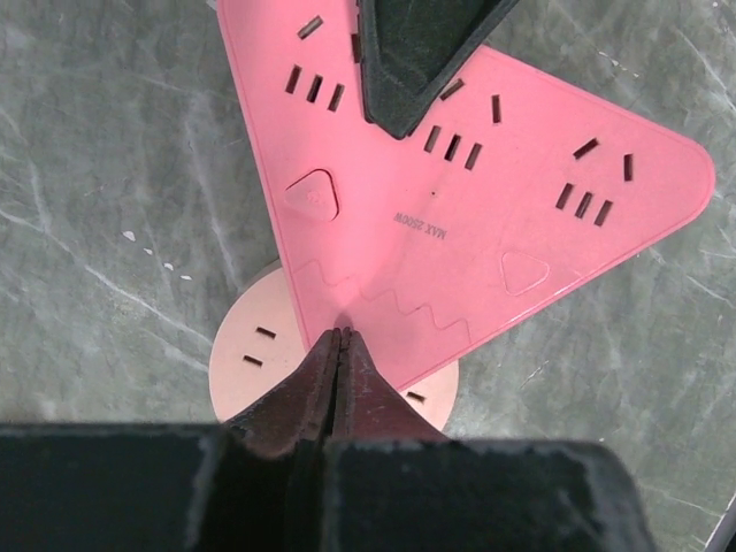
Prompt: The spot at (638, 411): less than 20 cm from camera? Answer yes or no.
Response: No.

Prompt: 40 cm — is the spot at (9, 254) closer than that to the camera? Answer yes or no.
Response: Yes.

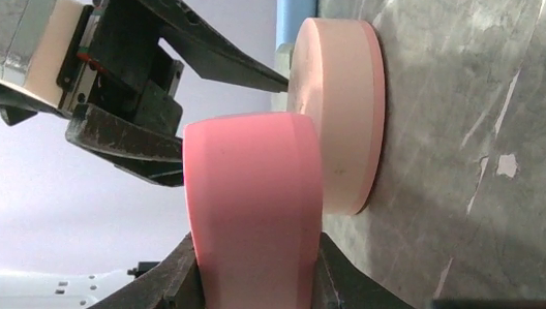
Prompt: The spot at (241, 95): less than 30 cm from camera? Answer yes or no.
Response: No.

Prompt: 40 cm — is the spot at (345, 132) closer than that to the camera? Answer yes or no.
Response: Yes.

